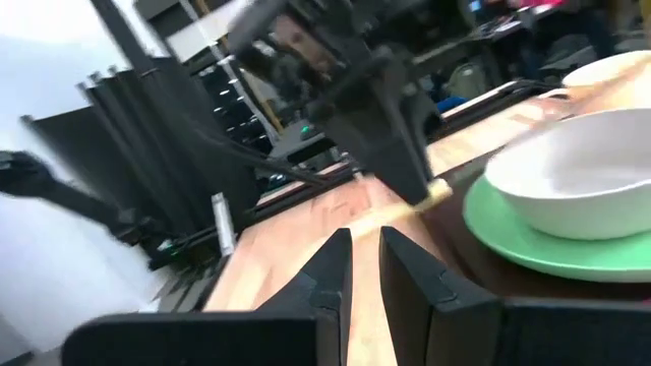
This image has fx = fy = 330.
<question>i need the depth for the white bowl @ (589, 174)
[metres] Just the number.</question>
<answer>0.36</answer>
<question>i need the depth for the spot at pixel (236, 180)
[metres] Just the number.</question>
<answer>0.82</answer>
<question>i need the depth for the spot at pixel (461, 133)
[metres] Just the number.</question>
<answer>0.72</answer>
